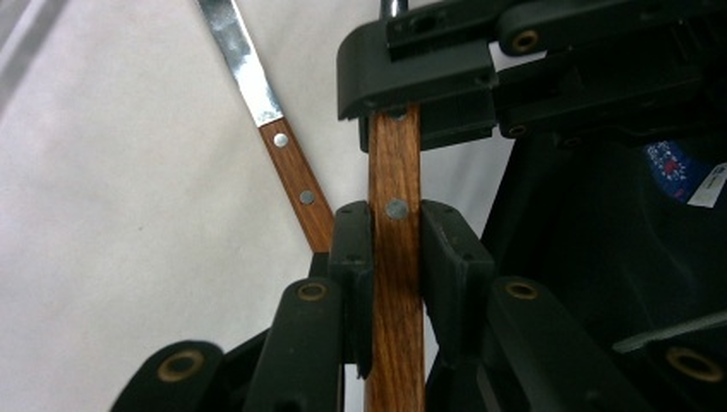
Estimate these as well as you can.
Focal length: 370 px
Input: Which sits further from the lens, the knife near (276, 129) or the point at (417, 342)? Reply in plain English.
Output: I'd go with the knife near (276, 129).
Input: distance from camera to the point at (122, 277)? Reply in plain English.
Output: 15.4 centimetres or so.
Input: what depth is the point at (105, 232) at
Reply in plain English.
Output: It's roughly 15.5 centimetres from the lens.
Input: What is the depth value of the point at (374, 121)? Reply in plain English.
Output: The camera is 8.7 centimetres from the point at (374, 121).
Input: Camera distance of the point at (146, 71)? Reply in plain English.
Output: It's 16.3 centimetres away.
